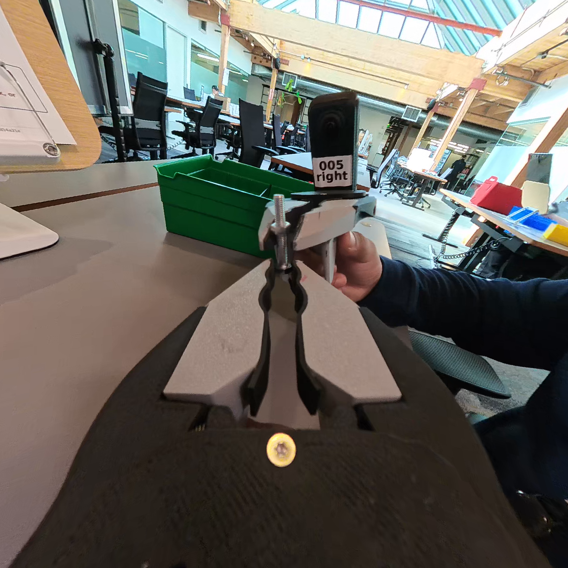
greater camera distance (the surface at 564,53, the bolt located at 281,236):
surface at 564,53
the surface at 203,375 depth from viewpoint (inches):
2.7
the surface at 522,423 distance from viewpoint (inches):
10.3
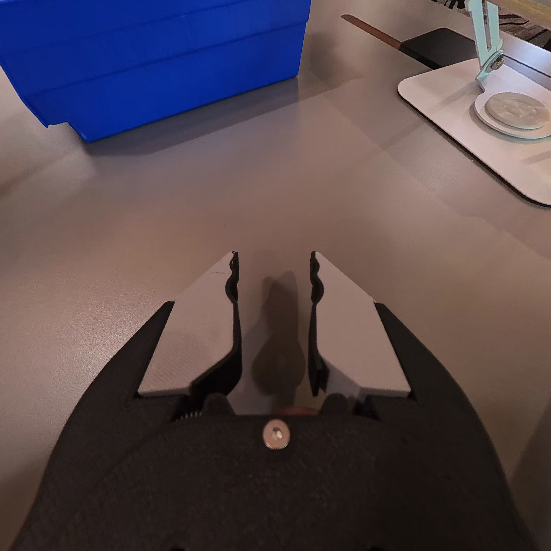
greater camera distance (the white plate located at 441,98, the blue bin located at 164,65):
white plate
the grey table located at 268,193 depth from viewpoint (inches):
8.5
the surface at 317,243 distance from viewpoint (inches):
7.6
